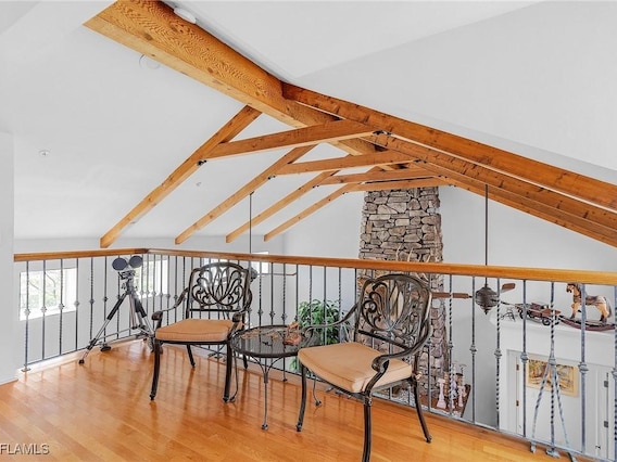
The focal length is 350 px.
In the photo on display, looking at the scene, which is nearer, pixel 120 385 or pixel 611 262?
pixel 120 385

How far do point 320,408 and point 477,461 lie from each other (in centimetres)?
101

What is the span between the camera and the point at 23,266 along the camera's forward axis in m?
4.91

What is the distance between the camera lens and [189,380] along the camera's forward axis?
2920mm

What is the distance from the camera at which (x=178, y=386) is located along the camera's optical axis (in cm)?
280

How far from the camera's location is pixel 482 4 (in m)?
1.37

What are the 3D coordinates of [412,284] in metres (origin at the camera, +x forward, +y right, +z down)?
(2.11, 0.63, 0.32)

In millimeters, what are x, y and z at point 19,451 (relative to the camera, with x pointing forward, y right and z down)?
(2008, -1589, 1216)

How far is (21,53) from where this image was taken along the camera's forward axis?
2202mm

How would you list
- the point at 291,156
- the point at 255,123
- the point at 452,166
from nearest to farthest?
the point at 452,166 < the point at 255,123 < the point at 291,156

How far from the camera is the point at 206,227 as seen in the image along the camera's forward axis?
24.2ft

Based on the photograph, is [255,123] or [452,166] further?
[255,123]

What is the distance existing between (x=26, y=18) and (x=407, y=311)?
2416 millimetres

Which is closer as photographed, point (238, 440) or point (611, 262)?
point (238, 440)

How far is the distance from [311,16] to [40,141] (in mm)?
3236

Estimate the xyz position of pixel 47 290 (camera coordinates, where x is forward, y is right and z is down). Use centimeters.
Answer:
(553, -396, 90)

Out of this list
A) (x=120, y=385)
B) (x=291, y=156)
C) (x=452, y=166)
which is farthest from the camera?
(x=291, y=156)

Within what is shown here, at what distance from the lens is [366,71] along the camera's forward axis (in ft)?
6.87

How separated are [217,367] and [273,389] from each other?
695 millimetres

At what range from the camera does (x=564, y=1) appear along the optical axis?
48.0 inches

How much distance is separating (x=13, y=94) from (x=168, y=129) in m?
1.45

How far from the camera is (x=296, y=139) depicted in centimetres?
406

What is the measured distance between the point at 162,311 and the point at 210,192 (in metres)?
3.37
